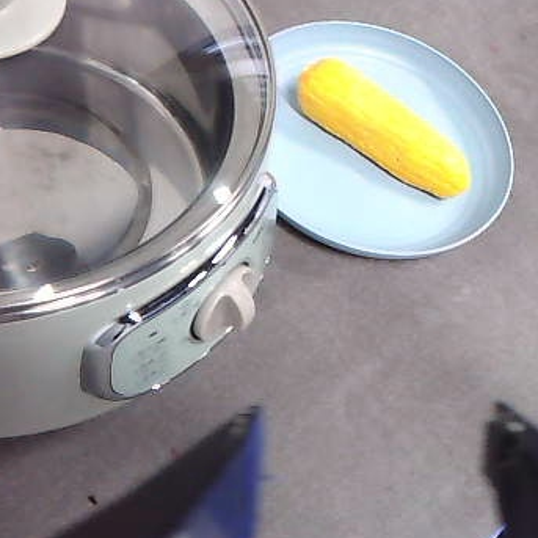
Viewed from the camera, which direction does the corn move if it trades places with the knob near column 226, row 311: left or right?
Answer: left
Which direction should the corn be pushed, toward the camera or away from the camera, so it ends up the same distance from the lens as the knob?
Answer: toward the camera
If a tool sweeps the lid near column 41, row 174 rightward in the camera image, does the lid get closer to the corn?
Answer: yes
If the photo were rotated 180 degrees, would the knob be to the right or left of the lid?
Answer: left
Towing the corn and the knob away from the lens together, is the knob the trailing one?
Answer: yes
